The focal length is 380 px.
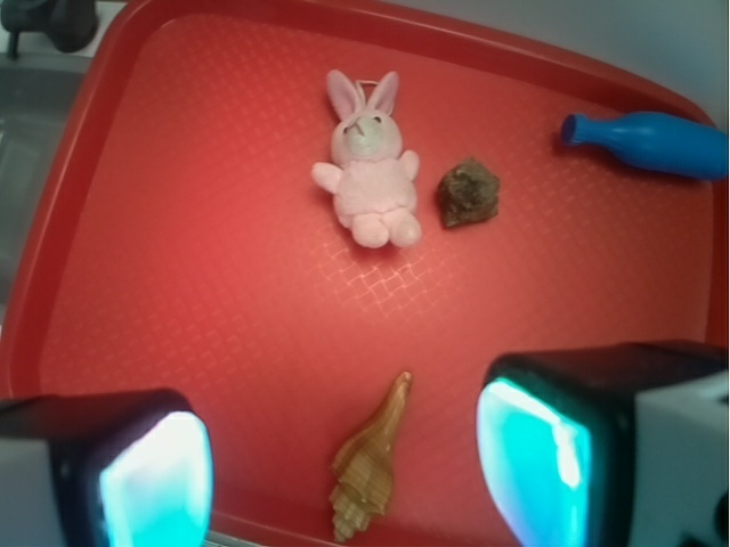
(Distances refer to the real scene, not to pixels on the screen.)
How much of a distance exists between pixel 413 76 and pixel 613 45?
5.46 inches

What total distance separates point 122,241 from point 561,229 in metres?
0.25

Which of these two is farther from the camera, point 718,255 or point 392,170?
point 718,255

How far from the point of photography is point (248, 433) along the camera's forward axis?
200 millimetres

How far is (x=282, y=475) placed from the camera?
198 mm

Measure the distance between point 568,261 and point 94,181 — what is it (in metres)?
0.28

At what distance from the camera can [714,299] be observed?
210 millimetres

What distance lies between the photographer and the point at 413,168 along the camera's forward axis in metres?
0.19

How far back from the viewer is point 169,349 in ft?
0.67

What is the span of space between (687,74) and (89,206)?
1.300 feet

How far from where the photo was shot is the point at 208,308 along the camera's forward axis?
0.681 ft

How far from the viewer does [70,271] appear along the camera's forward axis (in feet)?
0.69

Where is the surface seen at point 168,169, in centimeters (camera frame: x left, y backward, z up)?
(10.4, -21.6, 6.4)

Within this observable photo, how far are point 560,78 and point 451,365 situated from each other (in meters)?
0.18

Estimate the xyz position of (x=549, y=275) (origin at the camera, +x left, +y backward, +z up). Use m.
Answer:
(-0.116, -0.211, 0.002)

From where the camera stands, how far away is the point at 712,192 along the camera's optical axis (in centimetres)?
21.9

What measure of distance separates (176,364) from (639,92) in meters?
0.32

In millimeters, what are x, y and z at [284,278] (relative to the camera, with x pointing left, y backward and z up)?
(34, -210, 0)

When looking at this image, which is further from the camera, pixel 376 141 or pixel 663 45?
pixel 663 45

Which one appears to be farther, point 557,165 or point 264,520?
point 557,165

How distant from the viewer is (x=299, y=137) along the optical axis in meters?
0.22
